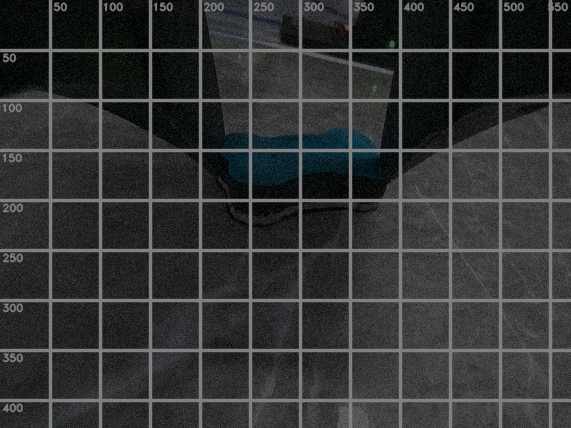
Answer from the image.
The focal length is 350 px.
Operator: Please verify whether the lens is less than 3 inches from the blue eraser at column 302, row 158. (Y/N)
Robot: N
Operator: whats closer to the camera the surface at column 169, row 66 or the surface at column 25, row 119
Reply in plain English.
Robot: the surface at column 169, row 66
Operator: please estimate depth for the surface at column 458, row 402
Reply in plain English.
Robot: I'd estimate 3.8 inches.
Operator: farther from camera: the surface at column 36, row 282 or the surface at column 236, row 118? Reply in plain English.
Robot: The surface at column 236, row 118 is the more distant one.
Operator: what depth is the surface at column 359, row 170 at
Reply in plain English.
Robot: Depth: 5.5 inches.
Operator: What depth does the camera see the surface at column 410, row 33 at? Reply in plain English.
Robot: 4.3 inches.
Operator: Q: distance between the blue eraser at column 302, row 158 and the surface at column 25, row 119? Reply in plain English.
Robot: Estimated: 4.8 inches.
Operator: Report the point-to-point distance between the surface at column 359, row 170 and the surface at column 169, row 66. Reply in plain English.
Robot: It's about 3.4 inches.
